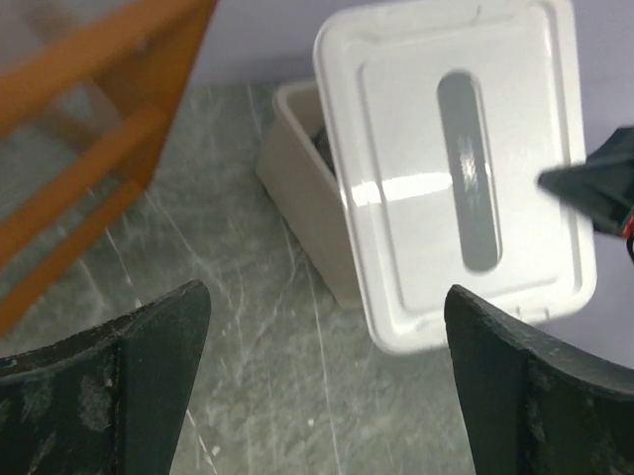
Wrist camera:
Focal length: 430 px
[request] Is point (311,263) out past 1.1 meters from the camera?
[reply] No.
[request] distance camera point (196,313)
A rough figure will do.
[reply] It's roughly 0.14 meters from the lens.
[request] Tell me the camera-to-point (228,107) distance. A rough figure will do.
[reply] Estimated at 0.64 meters.
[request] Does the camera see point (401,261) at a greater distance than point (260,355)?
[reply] No.
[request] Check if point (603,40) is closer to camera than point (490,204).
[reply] No.
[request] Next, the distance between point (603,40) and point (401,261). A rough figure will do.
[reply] Roughly 0.55 meters in a straight line.
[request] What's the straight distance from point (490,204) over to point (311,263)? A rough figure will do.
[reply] About 0.29 meters, straight-line.
